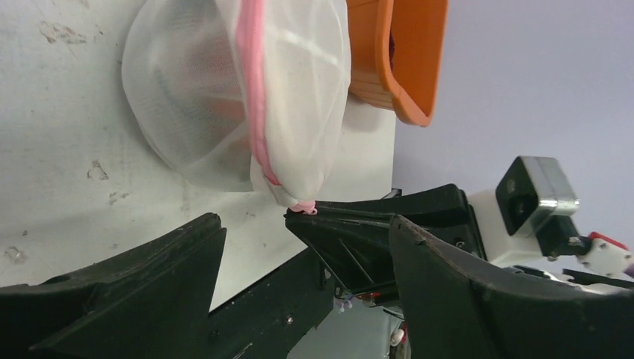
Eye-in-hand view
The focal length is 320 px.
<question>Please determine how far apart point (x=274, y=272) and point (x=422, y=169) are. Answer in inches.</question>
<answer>20.2 inches.</answer>
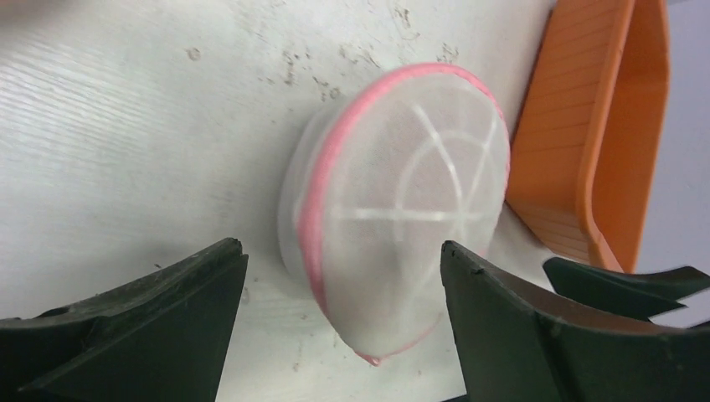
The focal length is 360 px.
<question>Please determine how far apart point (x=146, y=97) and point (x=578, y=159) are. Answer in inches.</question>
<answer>14.8 inches.</answer>
